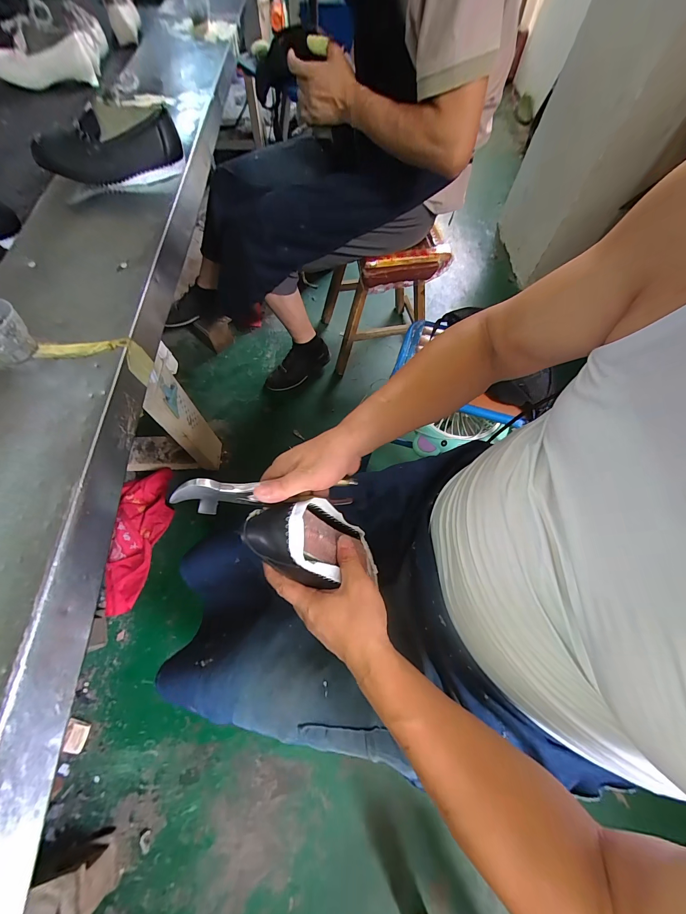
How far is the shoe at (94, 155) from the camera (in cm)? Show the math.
Opposite edges: (30, 148), (183, 150)
Real size parallel to the image plane ≈ 24.9 cm
Size in the image = sqrt((183 - 30)^2 + (150 - 148)^2) = 153 px
Focal length ≈ 320 px
Depth = focal length * real size / size in the image = 320 * 24.9 / 153 = 52.1 cm
